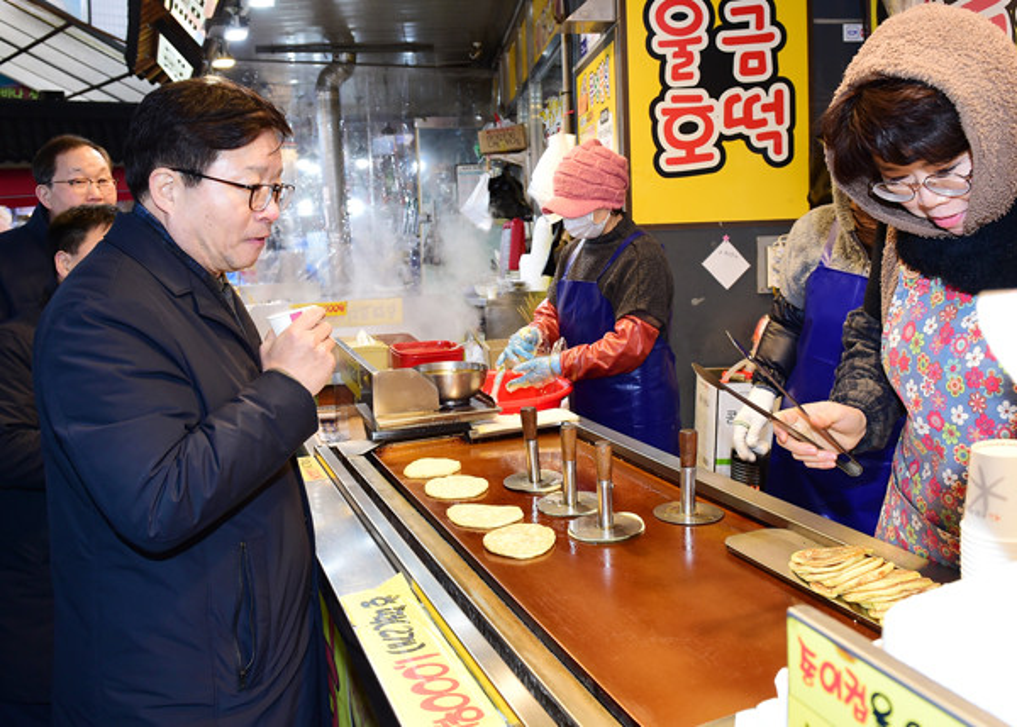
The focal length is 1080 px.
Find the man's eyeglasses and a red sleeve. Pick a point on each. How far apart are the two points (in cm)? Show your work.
Man's eyeglasses: at (255, 190), depth ≈ 140.6 cm
Red sleeve: at (611, 351), depth ≈ 237.2 cm
Difference across the image ≈ 59.2 cm
Depth difference = 237.2 - 140.6 = 96.6 cm
Total distance = sqrt(difference across the image^2 + depth difference^2) = sqrt(59.2^2 + 96.6^2) = 113.3 cm
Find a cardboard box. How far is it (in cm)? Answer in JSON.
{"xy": [716, 422], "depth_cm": 299.9}
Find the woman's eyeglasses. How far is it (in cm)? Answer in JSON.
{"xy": [929, 183], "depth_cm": 135.8}
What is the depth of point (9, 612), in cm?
199.6
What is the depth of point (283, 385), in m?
1.347
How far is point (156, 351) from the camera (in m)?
1.296
